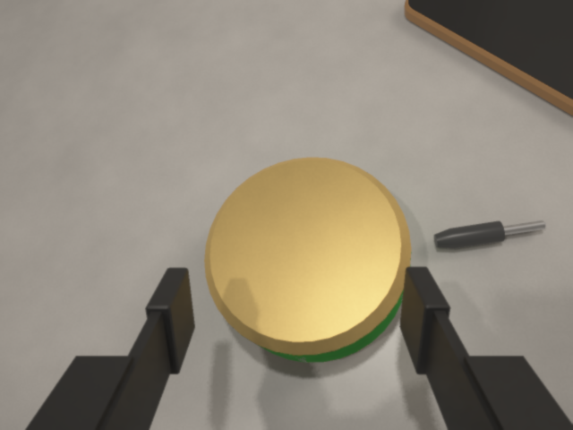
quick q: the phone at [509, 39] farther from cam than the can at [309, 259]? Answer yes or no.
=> yes
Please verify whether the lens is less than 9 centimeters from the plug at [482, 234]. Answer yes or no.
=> no
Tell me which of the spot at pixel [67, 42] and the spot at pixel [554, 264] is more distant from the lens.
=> spot at pixel [67, 42]
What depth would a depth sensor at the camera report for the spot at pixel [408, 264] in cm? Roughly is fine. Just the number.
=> 16
